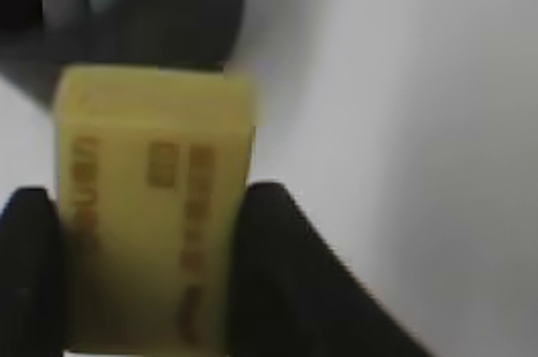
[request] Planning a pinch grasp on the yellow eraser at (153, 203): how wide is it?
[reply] 19 millimeters
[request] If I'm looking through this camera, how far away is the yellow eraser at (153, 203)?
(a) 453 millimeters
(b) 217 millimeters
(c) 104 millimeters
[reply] c
